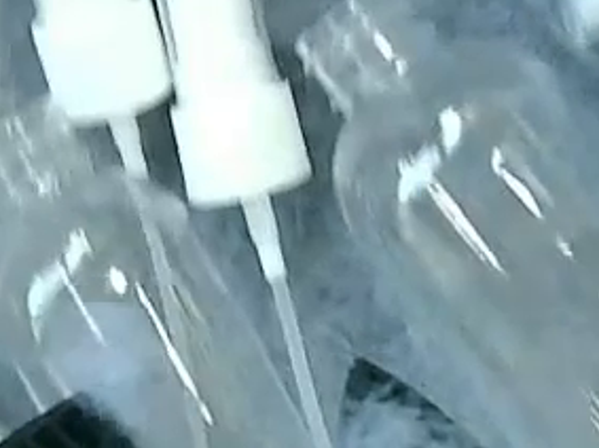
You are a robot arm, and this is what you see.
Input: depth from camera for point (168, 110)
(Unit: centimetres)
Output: 18.5cm
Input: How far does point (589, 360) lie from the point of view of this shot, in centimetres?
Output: 18.9cm
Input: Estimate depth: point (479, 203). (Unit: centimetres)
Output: 18.3cm
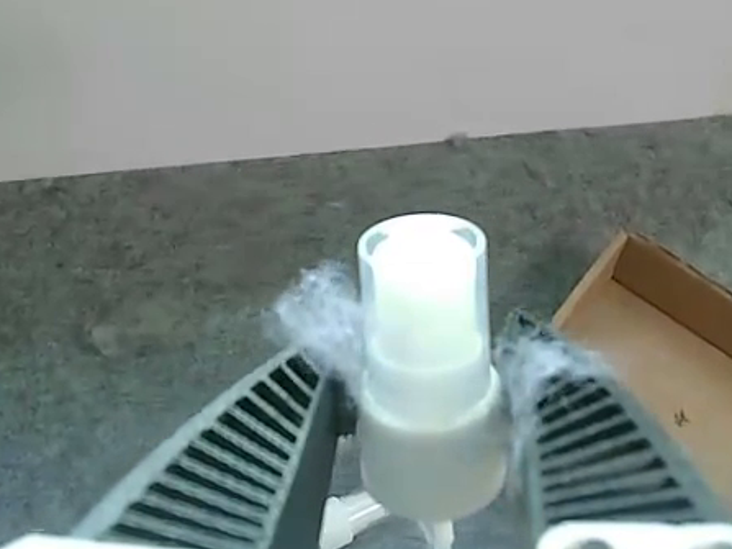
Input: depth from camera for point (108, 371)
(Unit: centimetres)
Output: 39.9cm
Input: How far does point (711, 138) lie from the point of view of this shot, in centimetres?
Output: 53.3cm
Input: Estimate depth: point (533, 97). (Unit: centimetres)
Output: 49.1cm
